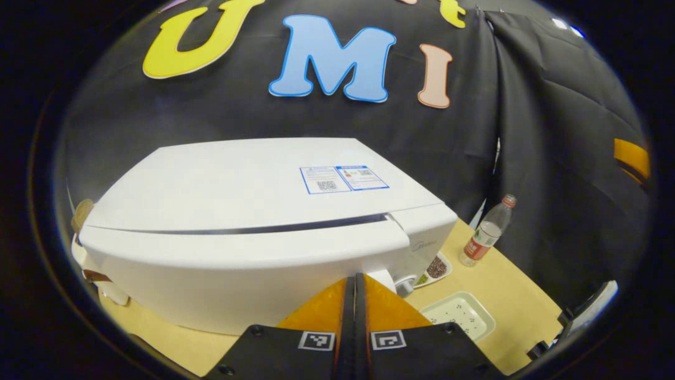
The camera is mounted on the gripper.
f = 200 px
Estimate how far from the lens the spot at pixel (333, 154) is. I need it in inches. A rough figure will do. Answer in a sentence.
The estimated depth of the spot at pixel (333, 154) from the camera is 11 in.
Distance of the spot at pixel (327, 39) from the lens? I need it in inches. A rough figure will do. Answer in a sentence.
Seen from the camera, the spot at pixel (327, 39) lies at a depth of 16 in.
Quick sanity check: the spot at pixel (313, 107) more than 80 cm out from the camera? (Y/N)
N
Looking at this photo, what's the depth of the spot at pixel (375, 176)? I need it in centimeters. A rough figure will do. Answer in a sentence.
The z-distance from the camera to the spot at pixel (375, 176) is 23 cm.
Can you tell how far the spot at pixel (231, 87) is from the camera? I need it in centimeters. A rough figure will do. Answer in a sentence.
From where the picture was taken, the spot at pixel (231, 87) is about 38 cm away.
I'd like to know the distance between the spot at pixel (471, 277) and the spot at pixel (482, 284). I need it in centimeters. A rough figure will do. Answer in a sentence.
Measured in 3D, the distance from the spot at pixel (471, 277) to the spot at pixel (482, 284) is 4 cm.
